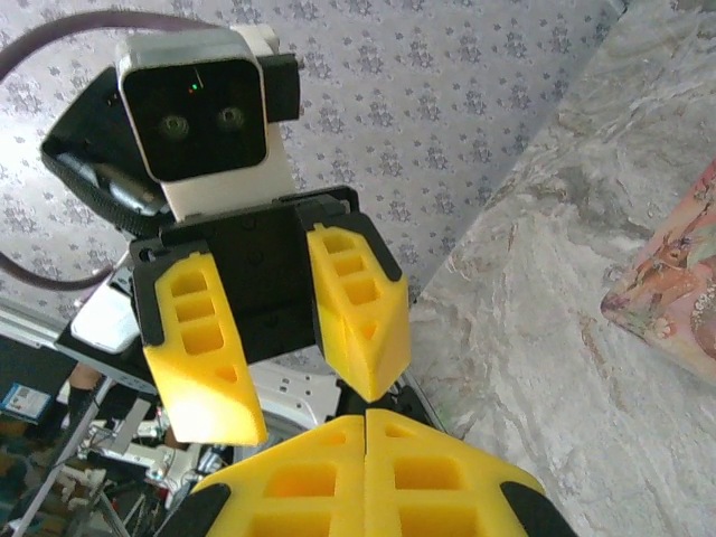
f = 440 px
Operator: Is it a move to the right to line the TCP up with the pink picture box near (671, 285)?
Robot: Yes.
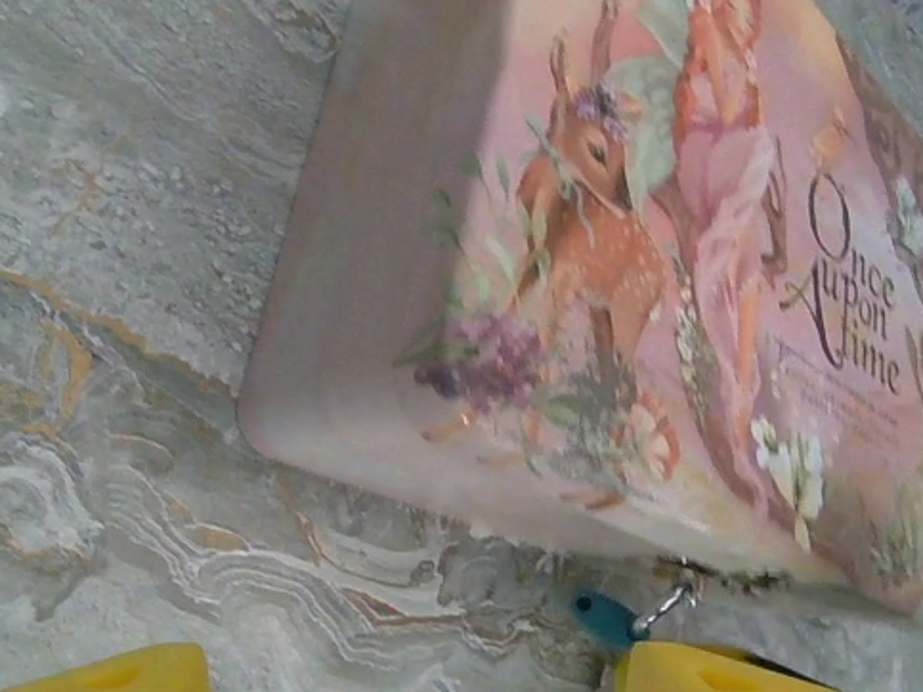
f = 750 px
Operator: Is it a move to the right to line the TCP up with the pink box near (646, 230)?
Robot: Yes.
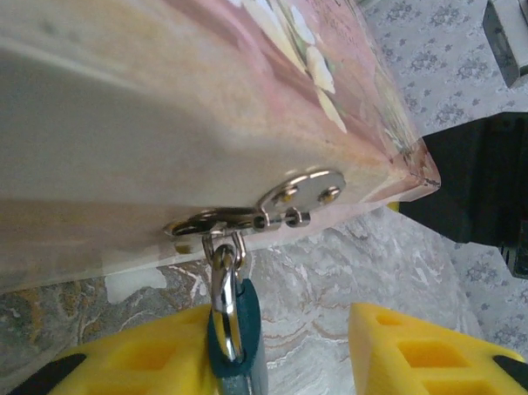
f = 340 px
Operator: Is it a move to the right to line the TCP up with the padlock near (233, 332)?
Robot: No.
